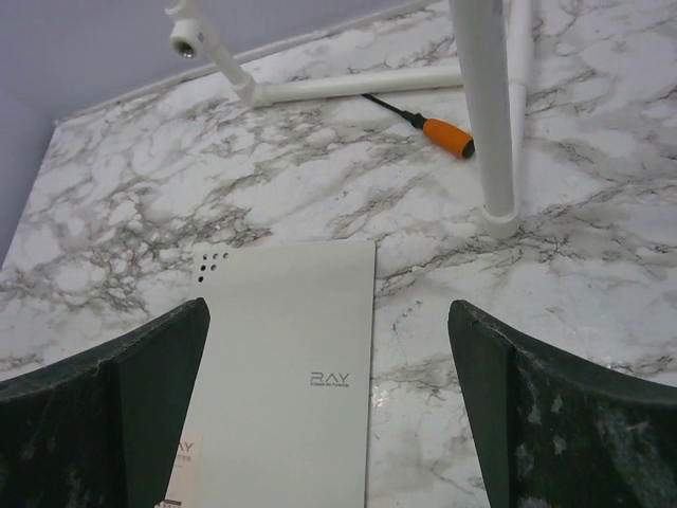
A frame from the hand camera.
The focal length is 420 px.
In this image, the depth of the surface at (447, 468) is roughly 13.9 in.
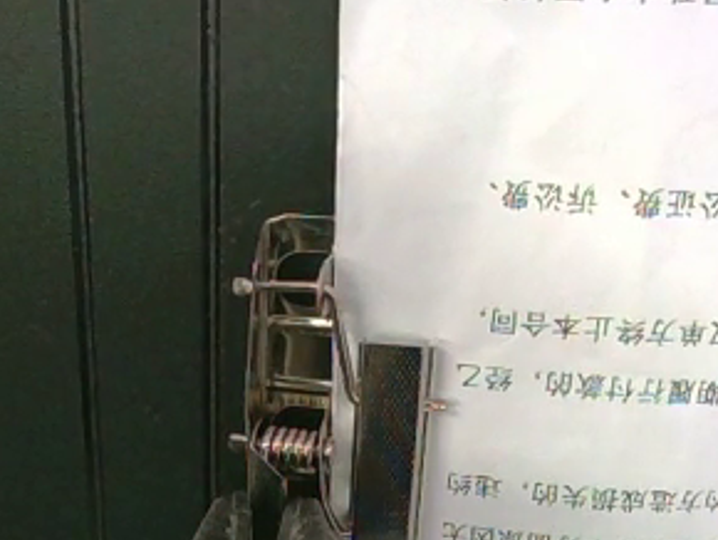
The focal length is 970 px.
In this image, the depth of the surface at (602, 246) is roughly 5.4 in.
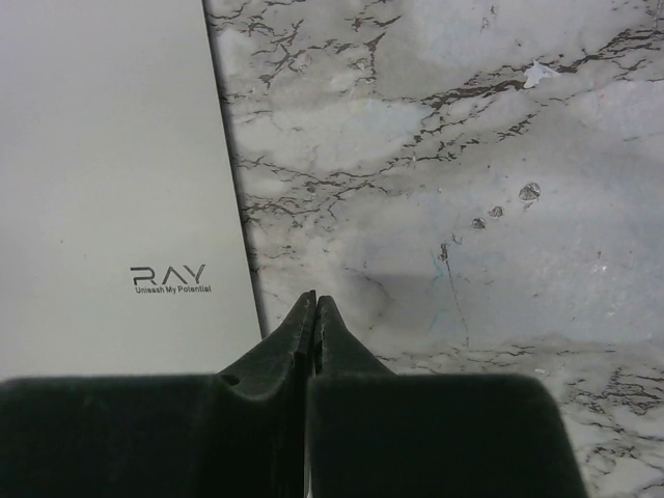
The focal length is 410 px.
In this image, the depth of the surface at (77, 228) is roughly 7.8 in.
